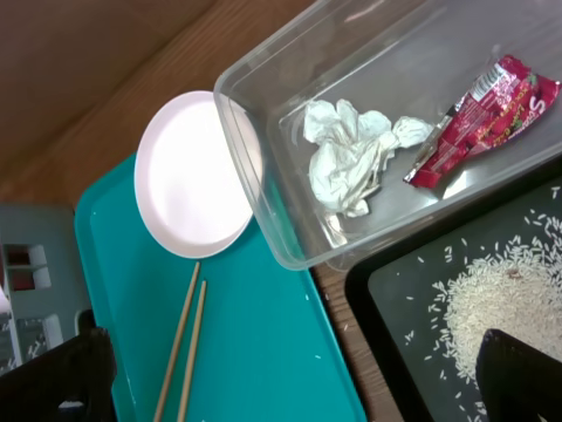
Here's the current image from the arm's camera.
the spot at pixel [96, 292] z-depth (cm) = 51.1
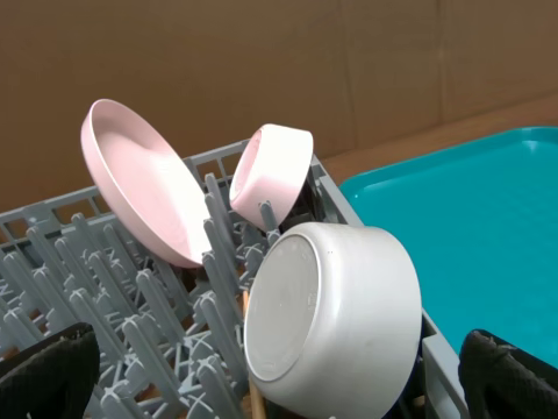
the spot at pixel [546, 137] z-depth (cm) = 47.5
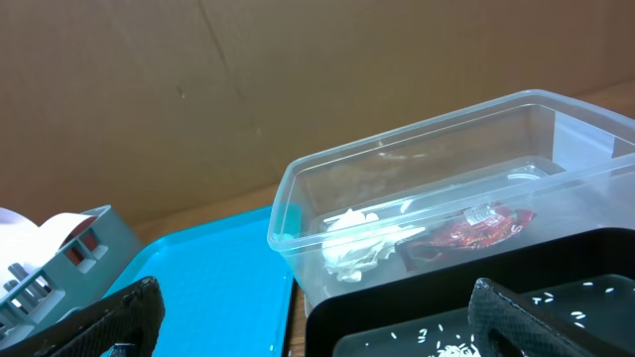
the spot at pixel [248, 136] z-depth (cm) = 61.5
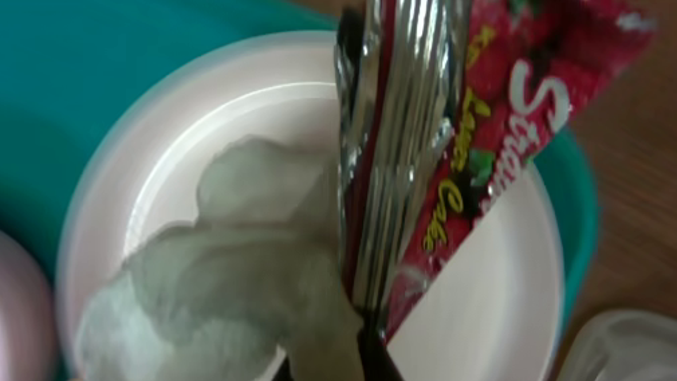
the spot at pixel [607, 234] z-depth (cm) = 19.1
